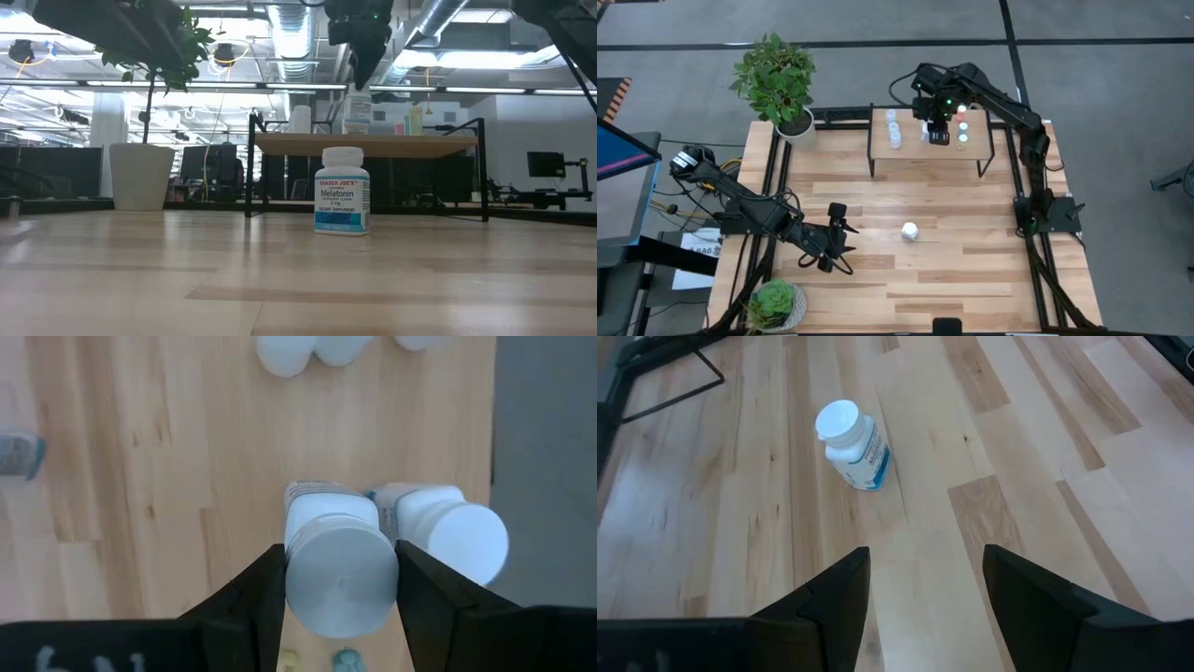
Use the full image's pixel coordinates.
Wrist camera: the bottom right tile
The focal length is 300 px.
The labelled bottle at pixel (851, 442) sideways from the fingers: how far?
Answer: Left 4.9 centimetres
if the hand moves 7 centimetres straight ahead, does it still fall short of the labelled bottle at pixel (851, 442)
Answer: Yes
